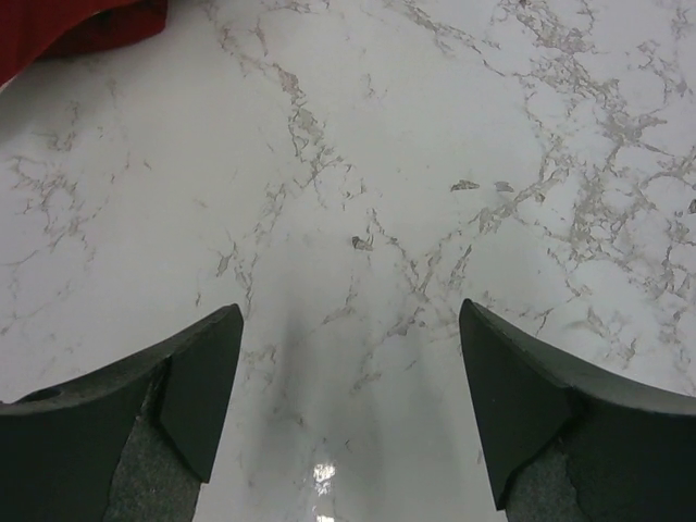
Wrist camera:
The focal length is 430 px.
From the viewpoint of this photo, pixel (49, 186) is 24.8cm away.
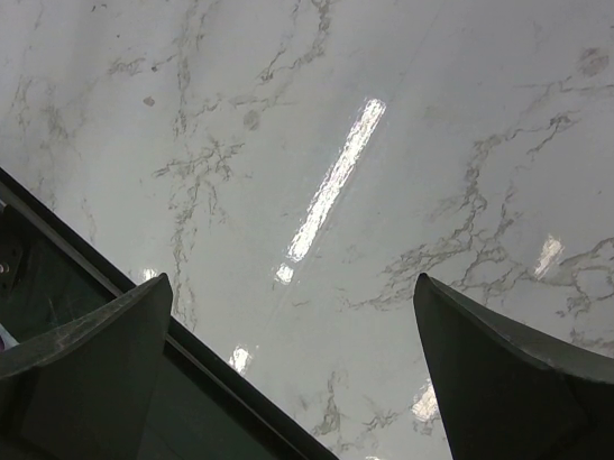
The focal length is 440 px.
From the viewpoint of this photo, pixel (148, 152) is 33.6cm away.
